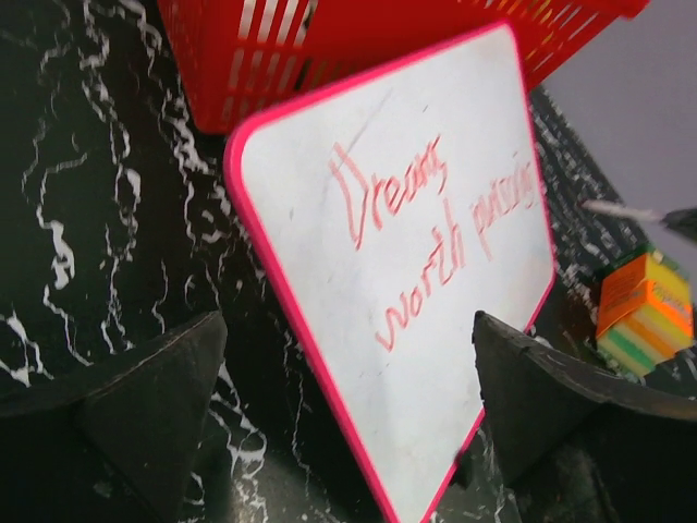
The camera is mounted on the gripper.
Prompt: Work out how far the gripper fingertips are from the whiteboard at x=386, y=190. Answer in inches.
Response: 4.8 inches

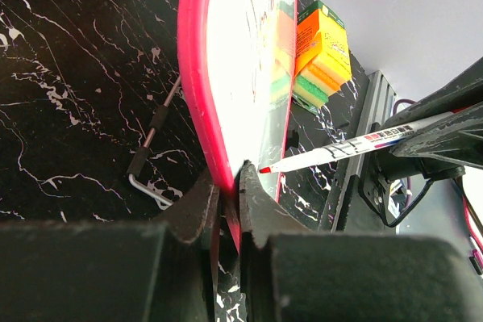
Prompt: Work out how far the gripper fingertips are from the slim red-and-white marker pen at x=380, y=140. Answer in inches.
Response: 4.0 inches

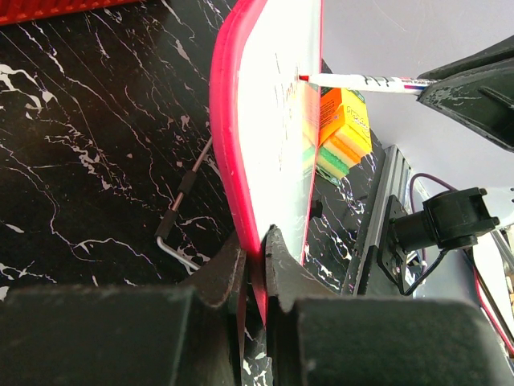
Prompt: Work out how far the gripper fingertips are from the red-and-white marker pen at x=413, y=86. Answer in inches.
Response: 6.1 inches

